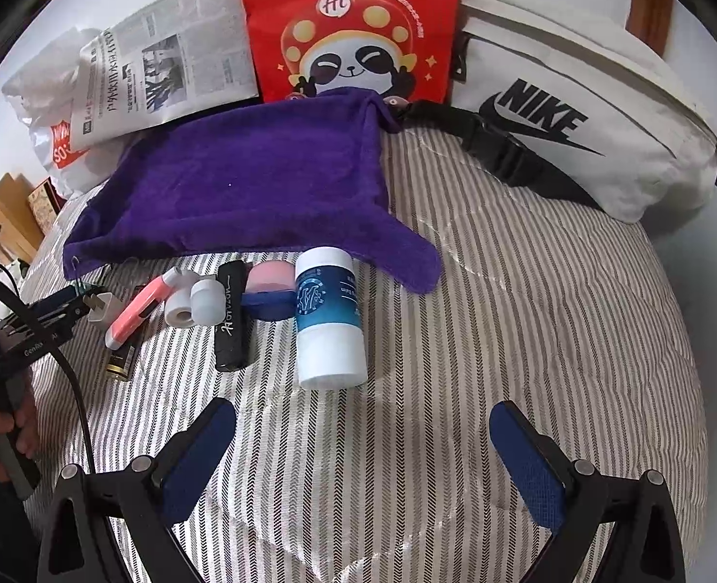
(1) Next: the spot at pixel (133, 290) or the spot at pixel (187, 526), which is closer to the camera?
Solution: spot at pixel (187, 526)
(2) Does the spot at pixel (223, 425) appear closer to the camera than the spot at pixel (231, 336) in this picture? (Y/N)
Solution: Y
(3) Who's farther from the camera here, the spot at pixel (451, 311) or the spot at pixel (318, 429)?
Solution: spot at pixel (451, 311)
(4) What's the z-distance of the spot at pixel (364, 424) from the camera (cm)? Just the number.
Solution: 14.9
